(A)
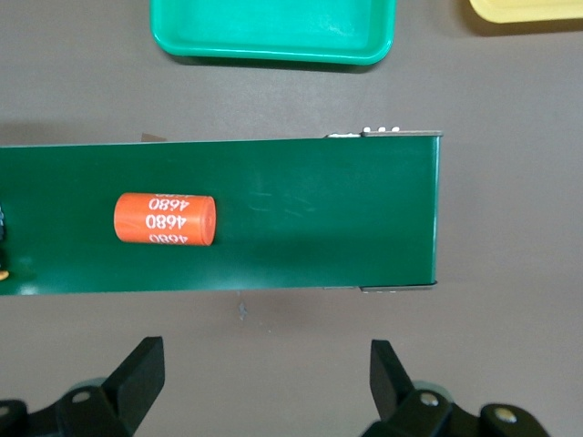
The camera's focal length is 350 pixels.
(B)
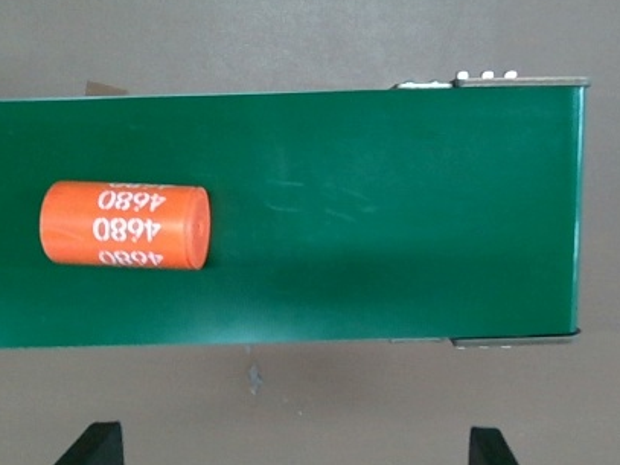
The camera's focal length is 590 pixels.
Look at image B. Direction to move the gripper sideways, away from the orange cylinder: right.
